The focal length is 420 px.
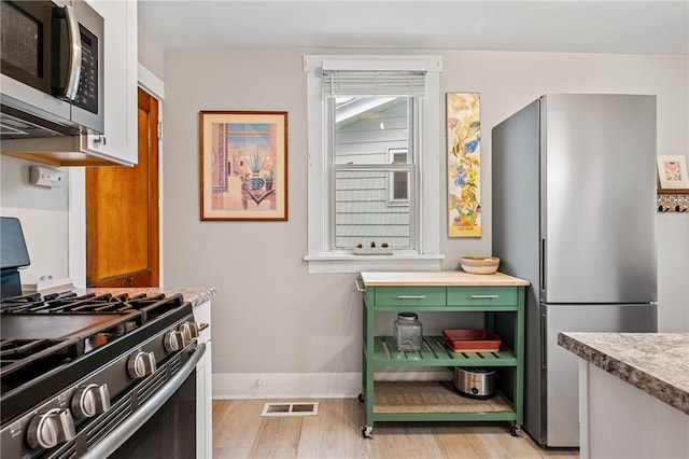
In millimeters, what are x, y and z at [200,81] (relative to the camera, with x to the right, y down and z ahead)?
(-1003, -1033, 2912)

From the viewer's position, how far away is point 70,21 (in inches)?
48.1

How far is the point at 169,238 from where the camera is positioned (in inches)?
115

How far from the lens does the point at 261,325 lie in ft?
9.62

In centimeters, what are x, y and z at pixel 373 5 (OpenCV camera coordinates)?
(16, -128, 238)

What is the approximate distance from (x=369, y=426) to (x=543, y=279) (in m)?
1.26

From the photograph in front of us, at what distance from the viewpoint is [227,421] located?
2547 millimetres

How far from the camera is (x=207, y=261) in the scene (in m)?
2.93

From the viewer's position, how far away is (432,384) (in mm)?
2855

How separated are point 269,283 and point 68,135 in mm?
1697

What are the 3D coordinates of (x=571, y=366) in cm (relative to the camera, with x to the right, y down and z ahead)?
(120, 73, 221)

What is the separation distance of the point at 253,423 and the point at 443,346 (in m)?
1.26

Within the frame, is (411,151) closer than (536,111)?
No

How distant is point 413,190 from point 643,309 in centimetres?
153

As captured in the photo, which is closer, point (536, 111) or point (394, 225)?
point (536, 111)

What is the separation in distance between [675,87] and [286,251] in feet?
9.95

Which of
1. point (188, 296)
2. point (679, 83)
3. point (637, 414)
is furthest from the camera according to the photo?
point (679, 83)

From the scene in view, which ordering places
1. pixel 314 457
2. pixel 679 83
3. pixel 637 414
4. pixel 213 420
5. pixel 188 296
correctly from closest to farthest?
pixel 637 414
pixel 188 296
pixel 314 457
pixel 213 420
pixel 679 83

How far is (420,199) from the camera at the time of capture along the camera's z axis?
299cm

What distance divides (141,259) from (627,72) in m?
3.59

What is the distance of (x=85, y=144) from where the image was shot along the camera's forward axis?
146cm

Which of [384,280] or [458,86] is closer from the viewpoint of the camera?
[384,280]

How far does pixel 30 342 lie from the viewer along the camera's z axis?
89 cm
